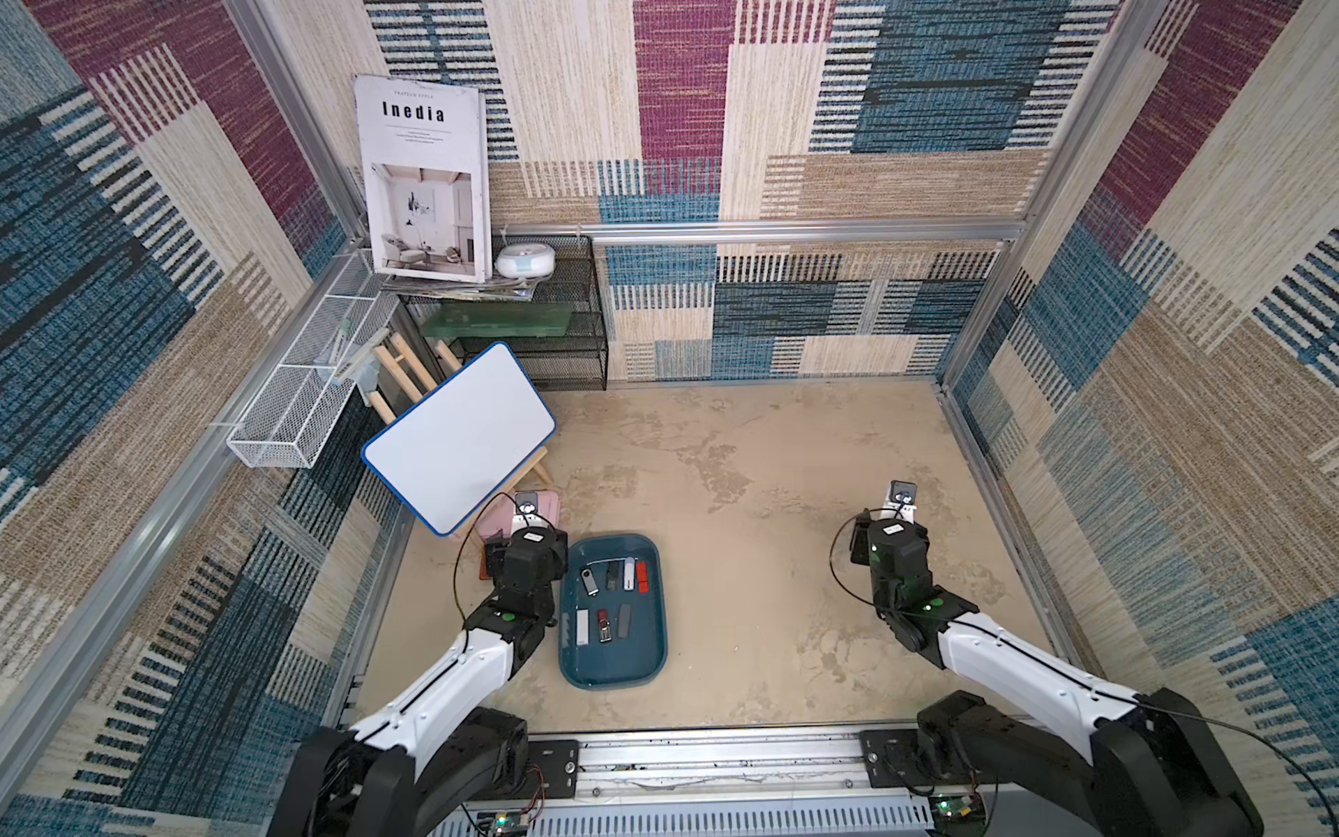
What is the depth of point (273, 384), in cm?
70.6
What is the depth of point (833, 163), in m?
0.88
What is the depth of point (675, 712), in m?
0.81
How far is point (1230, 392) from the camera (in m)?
0.63
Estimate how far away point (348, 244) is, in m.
0.92
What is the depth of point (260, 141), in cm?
73.7
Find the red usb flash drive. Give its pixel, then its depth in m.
(644, 586), 0.910 m
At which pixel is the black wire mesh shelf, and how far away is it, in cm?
(558, 340), 117.1 cm
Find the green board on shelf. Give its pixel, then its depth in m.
(452, 319), 1.012 m
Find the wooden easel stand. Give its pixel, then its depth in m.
(406, 384), 0.825 m
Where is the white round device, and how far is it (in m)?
(519, 259), 0.884 m
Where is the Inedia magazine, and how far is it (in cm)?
(425, 158), 77.7 cm
